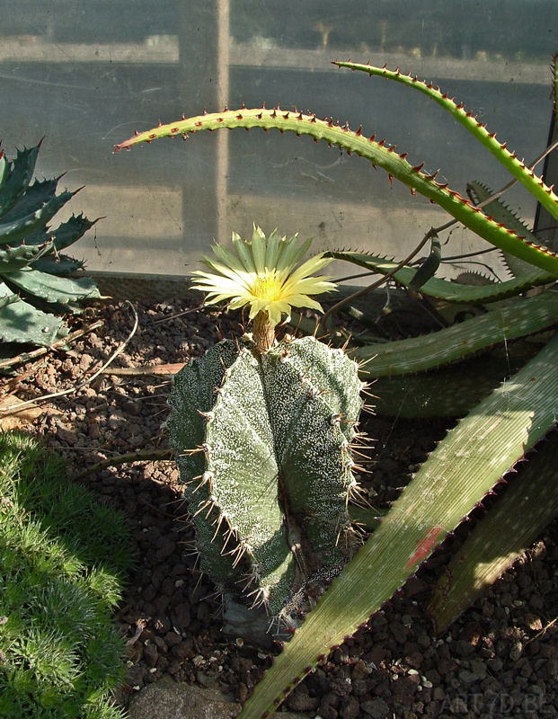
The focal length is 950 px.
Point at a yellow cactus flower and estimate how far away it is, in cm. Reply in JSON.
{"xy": [263, 276], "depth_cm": 54.8}
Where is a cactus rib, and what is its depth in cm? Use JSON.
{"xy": [267, 464], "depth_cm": 53.8}
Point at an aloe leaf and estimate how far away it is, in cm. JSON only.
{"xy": [445, 284], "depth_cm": 70.9}
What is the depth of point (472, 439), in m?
0.54
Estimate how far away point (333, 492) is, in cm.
53.4
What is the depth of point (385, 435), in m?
0.70
